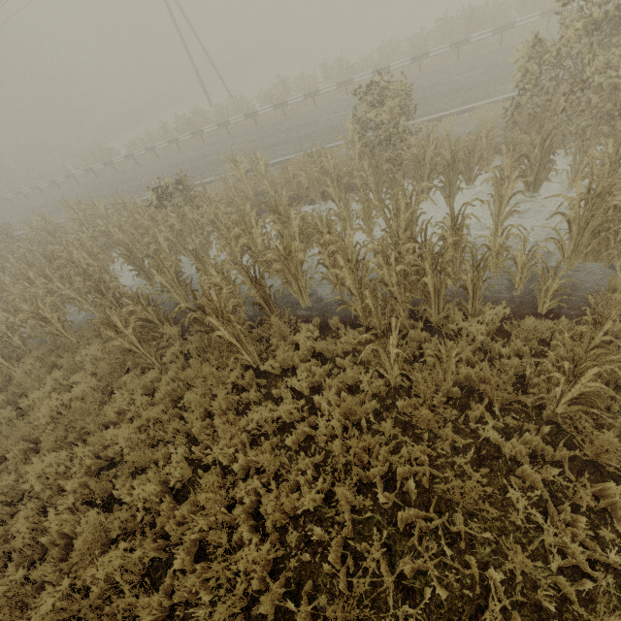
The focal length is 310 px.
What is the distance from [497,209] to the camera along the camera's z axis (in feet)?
22.6

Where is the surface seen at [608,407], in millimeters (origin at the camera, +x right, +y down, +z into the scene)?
(3923, 1269, 4082)

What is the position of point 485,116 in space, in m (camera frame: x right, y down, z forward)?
(5.77, -6.38, 10.23)

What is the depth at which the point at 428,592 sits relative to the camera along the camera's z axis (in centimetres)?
324

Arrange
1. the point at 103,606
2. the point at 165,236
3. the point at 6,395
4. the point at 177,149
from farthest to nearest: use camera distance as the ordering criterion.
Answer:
the point at 177,149 > the point at 165,236 > the point at 6,395 > the point at 103,606

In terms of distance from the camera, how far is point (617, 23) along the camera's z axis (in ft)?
21.7

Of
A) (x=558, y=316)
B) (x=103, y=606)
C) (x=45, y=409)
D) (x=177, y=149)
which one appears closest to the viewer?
(x=103, y=606)

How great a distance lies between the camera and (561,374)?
12.4ft

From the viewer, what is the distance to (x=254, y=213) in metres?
8.82

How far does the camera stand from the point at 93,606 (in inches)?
151

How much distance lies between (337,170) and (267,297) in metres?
6.33

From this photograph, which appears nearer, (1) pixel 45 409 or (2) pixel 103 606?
(2) pixel 103 606

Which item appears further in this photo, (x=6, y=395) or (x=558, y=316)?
(x=6, y=395)

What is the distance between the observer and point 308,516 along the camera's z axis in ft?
14.0

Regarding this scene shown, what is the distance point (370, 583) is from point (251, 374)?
3601 mm

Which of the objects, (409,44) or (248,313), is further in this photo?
(409,44)

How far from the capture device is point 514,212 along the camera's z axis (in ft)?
22.1

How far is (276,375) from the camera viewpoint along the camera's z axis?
6.07 m

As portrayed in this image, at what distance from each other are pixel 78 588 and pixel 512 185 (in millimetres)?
9939

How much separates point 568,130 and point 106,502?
1118 cm
